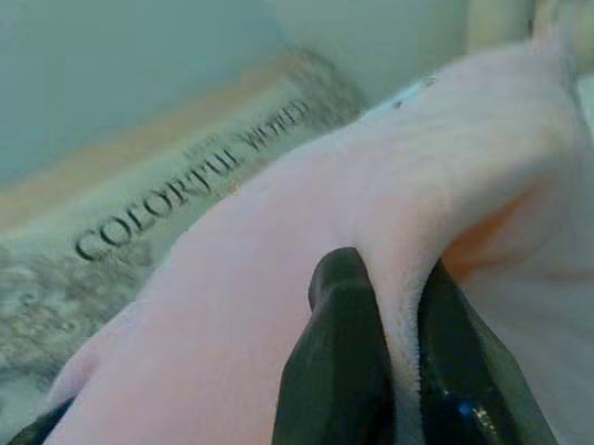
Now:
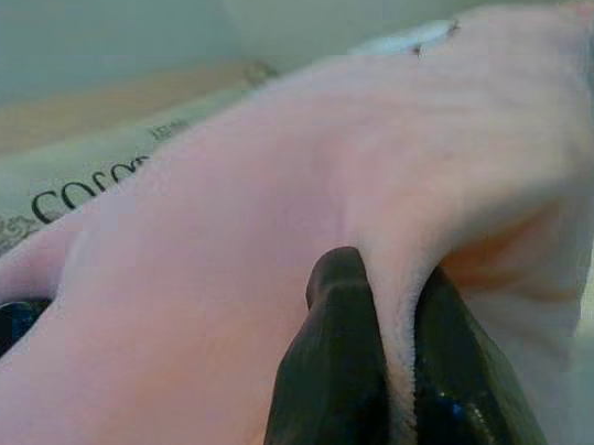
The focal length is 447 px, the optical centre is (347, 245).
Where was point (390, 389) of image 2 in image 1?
on the gripper
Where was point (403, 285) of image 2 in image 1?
moved
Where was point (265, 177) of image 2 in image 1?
out of view
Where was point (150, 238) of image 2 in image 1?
out of view
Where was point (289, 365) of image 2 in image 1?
on the gripper
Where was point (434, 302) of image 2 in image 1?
on the gripper
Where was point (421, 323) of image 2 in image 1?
on the gripper
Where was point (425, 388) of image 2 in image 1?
on the gripper
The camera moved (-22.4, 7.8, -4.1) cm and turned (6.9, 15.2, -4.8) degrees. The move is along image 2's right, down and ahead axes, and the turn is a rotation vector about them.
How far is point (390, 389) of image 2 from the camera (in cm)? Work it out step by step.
In image 1: it moves with the camera, so can't triangulate
Estimated depth ≈ 6.2 cm
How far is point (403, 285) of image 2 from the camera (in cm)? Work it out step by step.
In image 1: it moved, so can't triangulate
Estimated depth ≈ 6.9 cm
